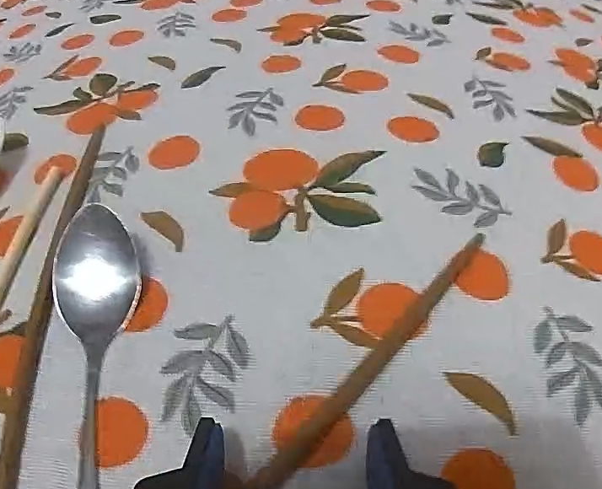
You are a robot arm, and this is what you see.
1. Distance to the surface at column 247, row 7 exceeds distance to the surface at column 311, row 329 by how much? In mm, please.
About 155mm.
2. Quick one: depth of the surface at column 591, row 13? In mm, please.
About 330mm.
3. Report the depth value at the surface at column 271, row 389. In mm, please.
About 136mm.
